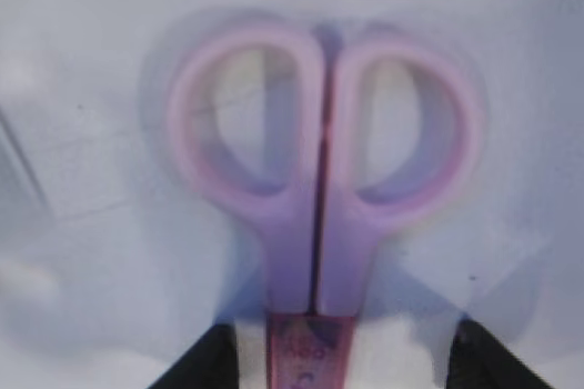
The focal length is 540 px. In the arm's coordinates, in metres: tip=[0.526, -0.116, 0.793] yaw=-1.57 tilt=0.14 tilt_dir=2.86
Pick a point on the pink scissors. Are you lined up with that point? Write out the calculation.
Pink scissors: pixel (319, 257)
Going straight down, the gripper lands at: (339, 339)
Offset right in the picture ~ -0.004 m
Offset up in the picture ~ 0.026 m
Picture right, in the arm's axes = (cos(yaw), sin(yaw)) = (cos(-1.57), sin(-1.57)) = (0.001, -1.000)
Picture up, in the arm's axes = (-sin(yaw), cos(yaw)) = (1.000, 0.001)
Move = offset right * picture right + offset up * picture up = -0.004 * (0.001, -1.000) + 0.026 * (1.000, 0.001) = (0.026, 0.004) m
Goal = tip + move = (0.526, -0.116) + (0.026, 0.004) = (0.552, -0.112) m
Length of the move = sqrt(0.026**2 + 0.004**2) = 0.026 m
Lined up (within 0.02 m)? 0.026 >= 0.02, so no
